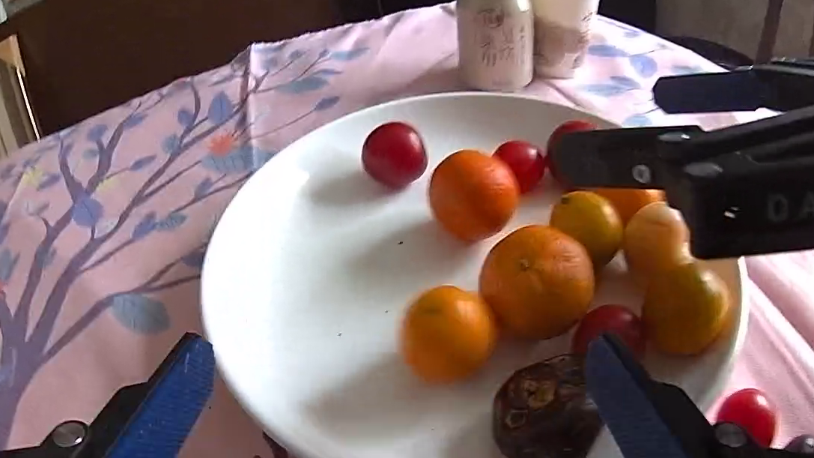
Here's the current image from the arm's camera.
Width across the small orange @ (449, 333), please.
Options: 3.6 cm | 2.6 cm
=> 3.6 cm
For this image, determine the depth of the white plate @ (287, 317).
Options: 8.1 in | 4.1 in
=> 8.1 in
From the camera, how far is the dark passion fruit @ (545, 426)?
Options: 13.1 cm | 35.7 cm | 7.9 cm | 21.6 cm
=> 13.1 cm
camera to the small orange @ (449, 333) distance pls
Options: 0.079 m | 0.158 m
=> 0.158 m
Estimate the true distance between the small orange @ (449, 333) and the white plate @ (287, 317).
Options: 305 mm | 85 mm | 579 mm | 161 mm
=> 85 mm
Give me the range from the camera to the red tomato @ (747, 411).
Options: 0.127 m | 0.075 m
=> 0.127 m
